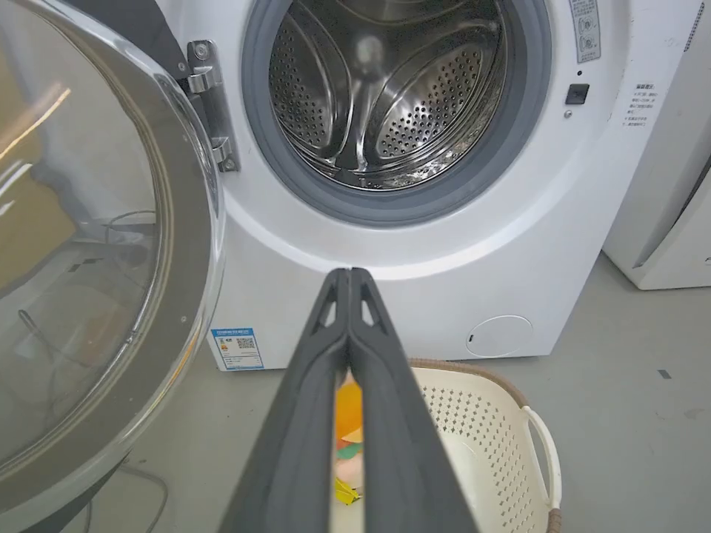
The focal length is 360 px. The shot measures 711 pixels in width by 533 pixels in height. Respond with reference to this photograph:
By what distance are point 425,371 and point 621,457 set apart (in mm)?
345

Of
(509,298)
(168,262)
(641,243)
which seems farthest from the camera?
(641,243)

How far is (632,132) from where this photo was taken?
0.404 meters

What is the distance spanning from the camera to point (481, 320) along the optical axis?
1.951ft

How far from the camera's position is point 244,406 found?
638 mm

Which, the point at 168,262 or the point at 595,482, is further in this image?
the point at 595,482

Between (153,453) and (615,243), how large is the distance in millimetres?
1070

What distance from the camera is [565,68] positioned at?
14.96 inches

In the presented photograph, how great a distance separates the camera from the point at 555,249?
508 millimetres

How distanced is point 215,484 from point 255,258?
13.67 inches

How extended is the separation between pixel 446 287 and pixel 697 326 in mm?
622

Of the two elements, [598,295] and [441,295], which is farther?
[598,295]

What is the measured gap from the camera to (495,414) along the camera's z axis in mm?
502

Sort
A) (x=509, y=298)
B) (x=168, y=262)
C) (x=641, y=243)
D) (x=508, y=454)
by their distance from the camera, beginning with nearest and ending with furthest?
(x=168, y=262) → (x=508, y=454) → (x=509, y=298) → (x=641, y=243)

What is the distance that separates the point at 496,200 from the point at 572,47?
18.8 cm

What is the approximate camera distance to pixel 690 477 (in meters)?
0.513

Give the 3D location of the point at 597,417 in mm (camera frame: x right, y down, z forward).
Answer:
(405, 255, 597)

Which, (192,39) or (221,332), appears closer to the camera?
(192,39)

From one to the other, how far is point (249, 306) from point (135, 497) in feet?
1.069

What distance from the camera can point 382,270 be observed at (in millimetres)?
536

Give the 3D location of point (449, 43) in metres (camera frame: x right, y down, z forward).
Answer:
(0.158, -0.376, 0.588)

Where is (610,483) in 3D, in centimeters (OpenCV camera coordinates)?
(37.4, 31.9, 51.6)

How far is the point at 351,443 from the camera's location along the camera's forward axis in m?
0.431
